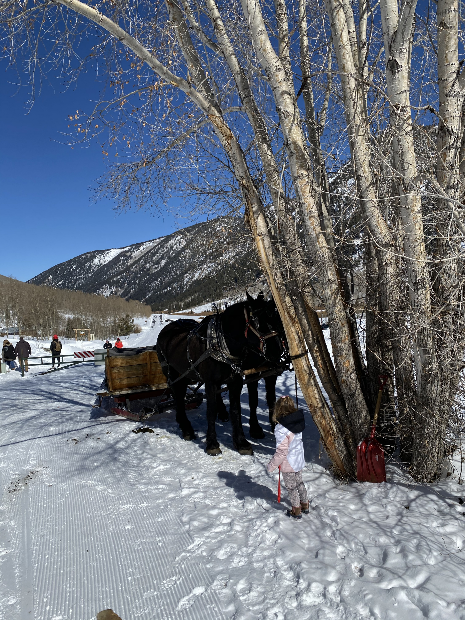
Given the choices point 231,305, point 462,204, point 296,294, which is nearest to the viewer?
point 462,204

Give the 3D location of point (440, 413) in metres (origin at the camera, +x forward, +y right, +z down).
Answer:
(3.45, 1.96, 0.97)

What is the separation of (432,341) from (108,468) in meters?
4.04

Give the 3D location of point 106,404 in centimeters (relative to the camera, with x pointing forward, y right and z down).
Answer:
(771, -266, 200)

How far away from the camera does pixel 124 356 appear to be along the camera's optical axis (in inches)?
283

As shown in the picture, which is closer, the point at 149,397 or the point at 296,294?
the point at 296,294

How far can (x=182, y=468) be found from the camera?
4605 mm

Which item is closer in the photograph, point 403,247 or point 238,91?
point 403,247

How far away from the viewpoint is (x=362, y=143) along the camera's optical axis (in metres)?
3.94

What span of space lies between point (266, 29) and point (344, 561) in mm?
5307

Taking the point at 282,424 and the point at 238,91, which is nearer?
the point at 282,424

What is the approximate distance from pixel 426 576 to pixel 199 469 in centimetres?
272

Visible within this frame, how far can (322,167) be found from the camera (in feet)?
15.6

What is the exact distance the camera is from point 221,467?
15.0 feet

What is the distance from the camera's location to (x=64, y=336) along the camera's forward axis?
75.2 m

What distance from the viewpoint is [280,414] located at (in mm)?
3520

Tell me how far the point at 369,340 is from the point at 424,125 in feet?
7.87

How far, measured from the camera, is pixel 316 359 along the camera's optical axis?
4.29 m

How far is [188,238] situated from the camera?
6402 mm

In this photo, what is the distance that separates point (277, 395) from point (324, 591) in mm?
5764

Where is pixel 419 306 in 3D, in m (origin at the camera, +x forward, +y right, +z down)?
(3.38, 1.73, -0.03)

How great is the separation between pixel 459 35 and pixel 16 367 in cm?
2013

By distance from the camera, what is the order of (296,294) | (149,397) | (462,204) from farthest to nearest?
(149,397) → (296,294) → (462,204)
